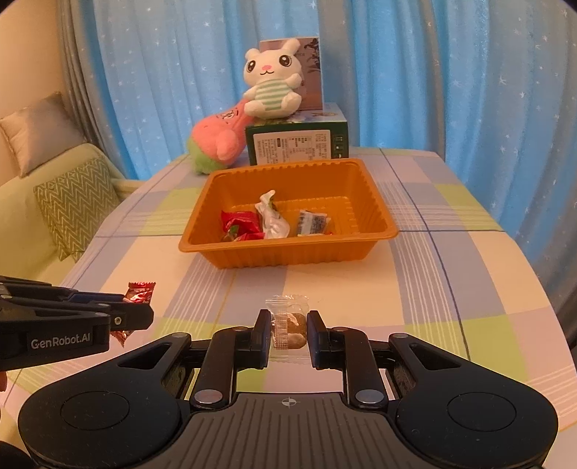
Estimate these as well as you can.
Checking: how far is the white bunny plush from my camera right now? Roughly 0.498 meters.
Give the pixel coordinates of a green box. <297, 141>
What's the camera's distance to the pink-and-green plush? Roughly 0.590 meters.
0.52 meters: is the point at <112, 152> farther than that from the camera? Yes.
How far is the red packet seen at <140, 291> from me, looking through this camera? Roughly 0.186 meters.
